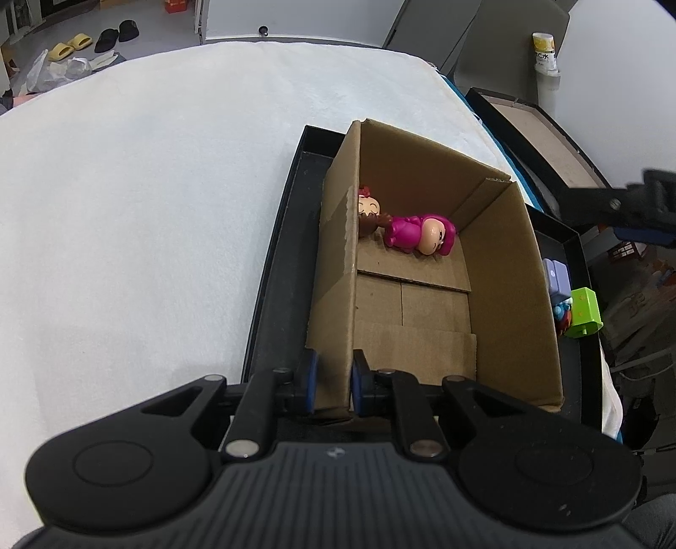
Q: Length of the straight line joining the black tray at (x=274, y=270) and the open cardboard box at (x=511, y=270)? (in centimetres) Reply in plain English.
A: Straight-line distance, the black tray at (x=274, y=270) to the open cardboard box at (x=511, y=270): 17.6 cm.
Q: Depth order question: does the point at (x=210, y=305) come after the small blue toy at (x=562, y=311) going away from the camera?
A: no
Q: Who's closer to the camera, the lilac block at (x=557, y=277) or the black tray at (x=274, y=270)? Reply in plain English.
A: In the depth comparison of the lilac block at (x=557, y=277) and the black tray at (x=274, y=270), the closer one is the black tray.
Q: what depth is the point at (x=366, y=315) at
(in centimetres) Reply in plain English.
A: The distance from the camera to the point at (x=366, y=315) is 22.0 cm.
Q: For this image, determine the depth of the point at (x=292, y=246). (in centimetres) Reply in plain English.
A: From the lens, the point at (x=292, y=246) is about 23.9 cm away.
